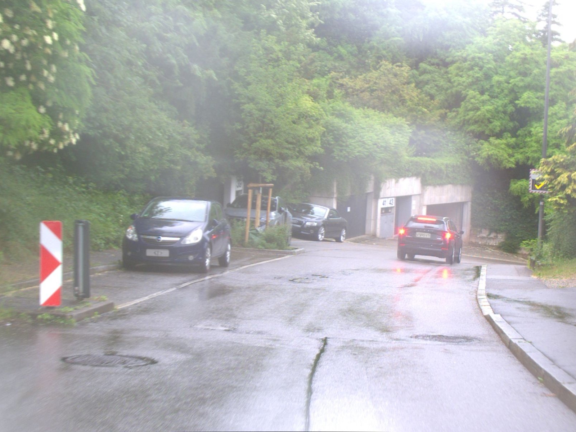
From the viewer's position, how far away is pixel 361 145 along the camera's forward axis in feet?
180

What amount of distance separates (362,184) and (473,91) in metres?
16.5

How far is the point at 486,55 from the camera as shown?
70112mm

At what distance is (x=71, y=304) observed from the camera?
1439 cm

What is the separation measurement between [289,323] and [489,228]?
56.2 metres

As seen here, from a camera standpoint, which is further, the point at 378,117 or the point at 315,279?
the point at 378,117

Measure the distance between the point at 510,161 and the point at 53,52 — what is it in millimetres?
51638

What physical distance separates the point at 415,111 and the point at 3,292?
5592cm

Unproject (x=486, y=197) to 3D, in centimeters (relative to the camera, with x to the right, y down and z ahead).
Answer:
(1126, -107, 7024)

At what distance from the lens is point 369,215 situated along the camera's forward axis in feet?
198

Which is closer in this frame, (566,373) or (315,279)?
(566,373)

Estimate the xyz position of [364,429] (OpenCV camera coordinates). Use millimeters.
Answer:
(526, 1450, 8433)

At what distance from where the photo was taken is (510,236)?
2752 inches

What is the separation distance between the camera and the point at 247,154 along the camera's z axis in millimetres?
38470

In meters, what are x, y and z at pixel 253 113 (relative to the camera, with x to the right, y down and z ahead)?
(-0.97, -2.84, 34.41)

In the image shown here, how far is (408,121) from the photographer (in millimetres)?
59709

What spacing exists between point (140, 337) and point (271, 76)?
2332cm

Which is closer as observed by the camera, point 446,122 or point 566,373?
point 566,373

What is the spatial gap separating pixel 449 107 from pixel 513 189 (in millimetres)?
5987

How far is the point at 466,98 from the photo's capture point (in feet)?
238

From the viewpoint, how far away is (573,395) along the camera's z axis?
9.76 metres

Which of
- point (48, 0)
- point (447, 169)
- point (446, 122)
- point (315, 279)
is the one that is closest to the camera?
point (48, 0)

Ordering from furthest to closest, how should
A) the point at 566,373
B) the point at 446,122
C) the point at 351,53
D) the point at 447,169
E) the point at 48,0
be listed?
the point at 351,53 → the point at 446,122 → the point at 447,169 → the point at 48,0 → the point at 566,373
